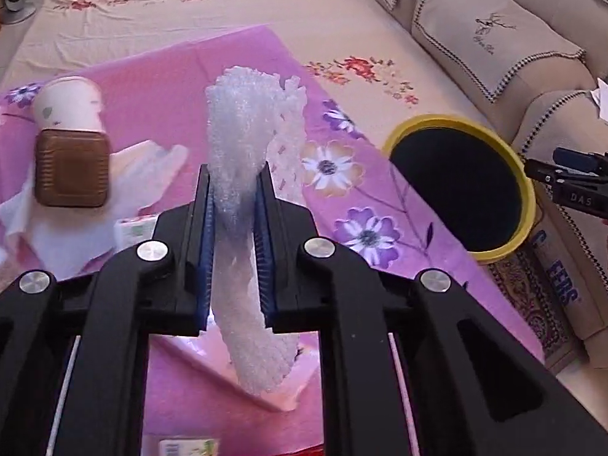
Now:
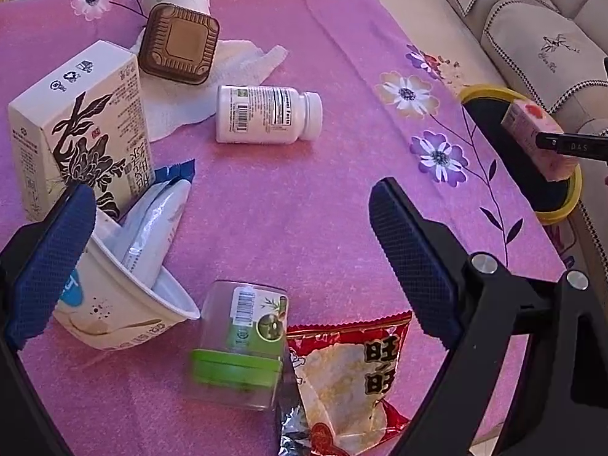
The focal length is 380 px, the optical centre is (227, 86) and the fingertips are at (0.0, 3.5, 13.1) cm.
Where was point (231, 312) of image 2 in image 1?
out of view
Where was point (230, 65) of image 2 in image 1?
[130, 174]
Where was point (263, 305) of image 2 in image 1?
[190, 452]
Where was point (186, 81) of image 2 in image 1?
[86, 207]
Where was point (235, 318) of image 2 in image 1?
out of view
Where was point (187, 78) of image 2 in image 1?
[86, 206]
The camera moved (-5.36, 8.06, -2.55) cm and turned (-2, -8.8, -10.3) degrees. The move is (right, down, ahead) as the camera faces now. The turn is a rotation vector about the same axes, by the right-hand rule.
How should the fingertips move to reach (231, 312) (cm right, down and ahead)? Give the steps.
Match in image 1: out of view, so can't triangulate
Depth ≈ 16.7 cm
Right of the camera ≈ 0.2 cm
Down from the camera ≈ 11.4 cm
Offset = (right, down, depth) − fingertips = (0.2, 11.4, 16.7) − (0.0, 3.5, 13.1) = (0.2, 7.9, 3.6) cm
Between the fingers? no
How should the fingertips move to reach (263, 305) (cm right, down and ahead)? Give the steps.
Match in image 1: (190, 452)
Lens distortion: too large to triangulate
Depth ≈ 17.1 cm
Right of the camera ≈ 1.8 cm
Down from the camera ≈ 11.3 cm
Offset = (right, down, depth) − fingertips = (1.8, 11.3, 17.1) − (0.0, 3.5, 13.1) = (1.8, 7.8, 4.0) cm
Between the fingers? no
